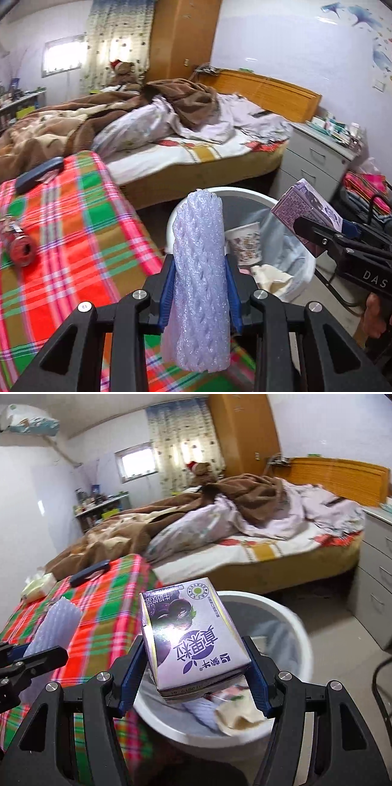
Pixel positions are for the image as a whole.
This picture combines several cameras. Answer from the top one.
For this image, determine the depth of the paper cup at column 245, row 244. About 13.2in
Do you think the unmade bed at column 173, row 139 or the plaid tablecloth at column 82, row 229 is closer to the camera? The plaid tablecloth
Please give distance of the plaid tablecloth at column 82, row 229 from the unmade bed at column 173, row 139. About 27.2in
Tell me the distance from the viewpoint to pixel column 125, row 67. About 74.5in
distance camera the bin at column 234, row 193 About 14.1in
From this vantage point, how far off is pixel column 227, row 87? About 64.0in
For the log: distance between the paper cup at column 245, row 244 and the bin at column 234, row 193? About 4.0in
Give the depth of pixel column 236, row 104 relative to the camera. About 50.7in
